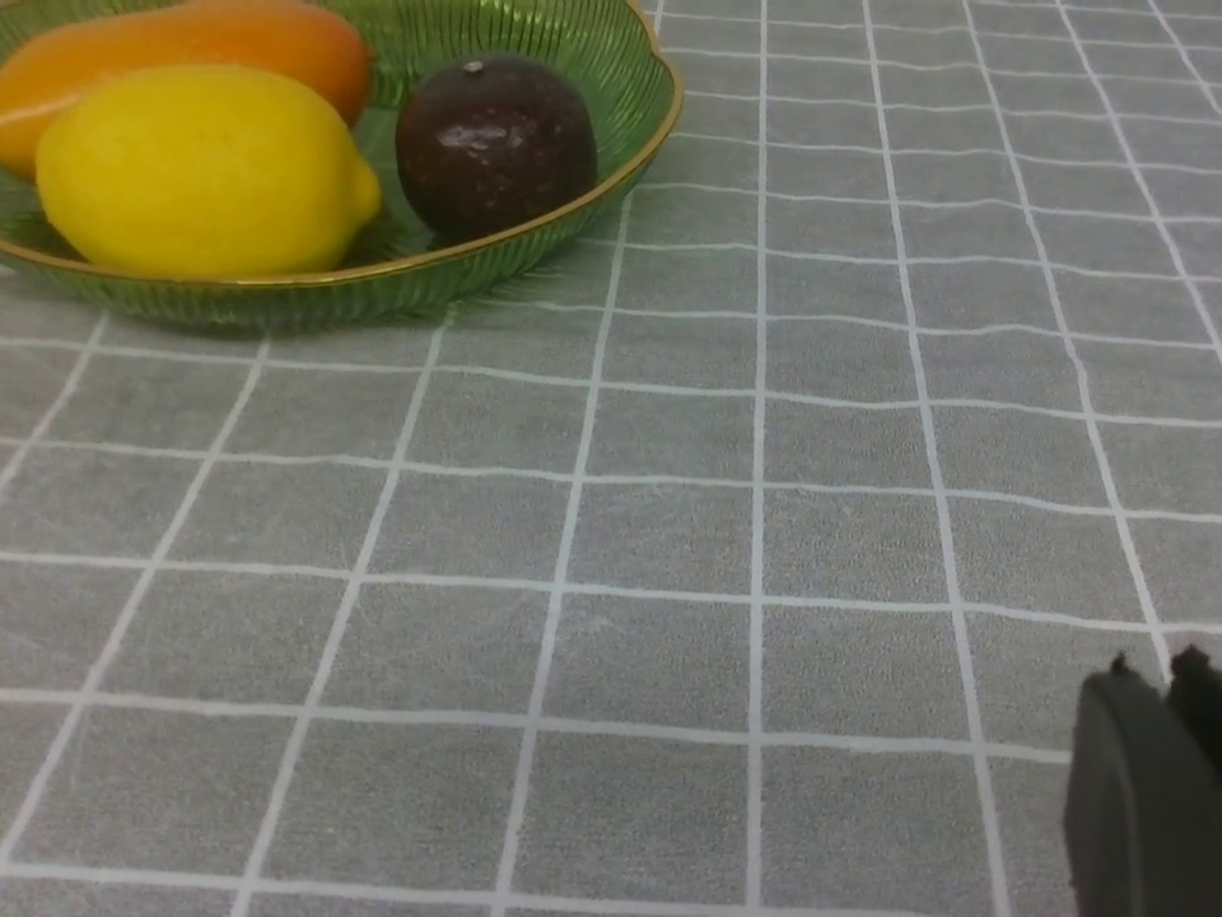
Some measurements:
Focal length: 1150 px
How broad is the maroon fruit at 497,138?
Answer:
~6.3 centimeters.
How wide is the lemon at 208,180, so I know how far to open the claw?
Answer:
~6.2 centimeters.
Distance, the lemon at 208,180 to the maroon fruit at 497,138?
Answer:
~8.3 centimeters.
